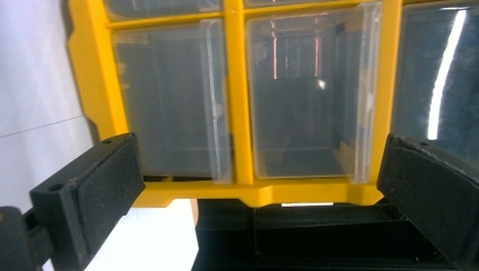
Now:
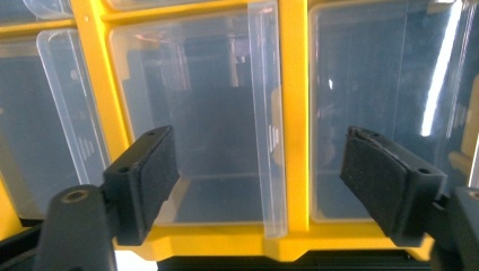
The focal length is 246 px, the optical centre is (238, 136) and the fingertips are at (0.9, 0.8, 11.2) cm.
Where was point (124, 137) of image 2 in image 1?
[246, 108]
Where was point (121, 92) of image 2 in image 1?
[248, 72]
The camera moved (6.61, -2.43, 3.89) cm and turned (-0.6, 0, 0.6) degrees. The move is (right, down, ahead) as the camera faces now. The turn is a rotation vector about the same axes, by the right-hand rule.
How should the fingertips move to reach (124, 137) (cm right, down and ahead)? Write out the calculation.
In image 1: (246, 108)
Lens distortion: small
With the camera's turn undone = (246, 108) rotated by (0.6, 0, -0.6) degrees = (246, 105)
Disparity in x = 246 - 124 = 122 px
Pixels from centre = 246 - 238 = 8 px
Depth = (focal length × move right - pixels from centre × move ahead) / disparity = (246 × 6.61 - 8 × 3.89) / 122 = (1626.06 - 31.12) / 122 = 1594.94 / 122 = 13.1 cm
Right of the camera = (x - centre x) × depth / focal length = (124 - 238) × 13.1 / 246 = -6.1 cm
Down from the camera = (y - centre y) × depth / focal length = (137 - 136) × 13.1 / 246 = 0.1 cm
From the fingertips = (right, down, depth) - fingertips = (-6.1, 0.1, 13.1) - (0.9, 0.8, 11.2) = (-7.0, -0.7, 1.9) cm
Between the fingers? no
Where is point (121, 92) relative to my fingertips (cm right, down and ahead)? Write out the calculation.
In image 1: (248, 72)
Lens distortion: small
With the camera's turn undone = (248, 72) rotated by (0.6, 0, -0.6) degrees = (247, 69)
Disparity in x = 247 - 121 = 126 px
Pixels from centre = 247 - 238 = 9 px
Depth = (focal length × move right - pixels from centre × move ahead) / disparity = (246 × 6.61 - 9 × 3.89) / 126 = (1626.06 - 35.01) / 126 = 1591.05 / 126 = 12.6 cm
Right of the camera = (x - centre x) × depth / focal length = (121 - 238) × 12.6 / 246 = -6.0 cm
Down from the camera = (y - centre y) × depth / focal length = (92 - 136) × 12.6 / 246 = -2.3 cm
From the fingertips = (right, down, depth) - fingertips = (-6.0, -2.3, 12.6) - (0.9, 0.8, 11.2) = (-6.9, -3.1, 1.4) cm
Between the fingers? no
